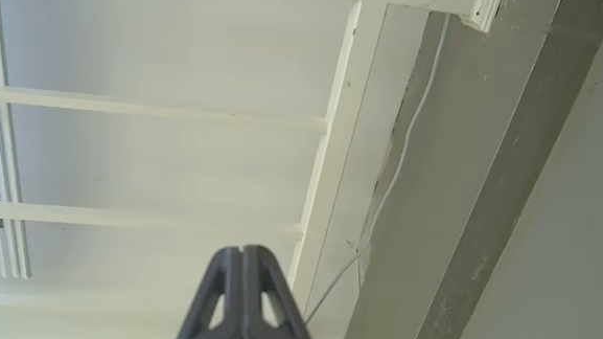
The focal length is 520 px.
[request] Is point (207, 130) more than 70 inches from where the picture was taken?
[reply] No.
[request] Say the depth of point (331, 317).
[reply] 45.2 inches.
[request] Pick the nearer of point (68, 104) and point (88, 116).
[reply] Point (68, 104).
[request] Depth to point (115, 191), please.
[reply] 41.1 inches.
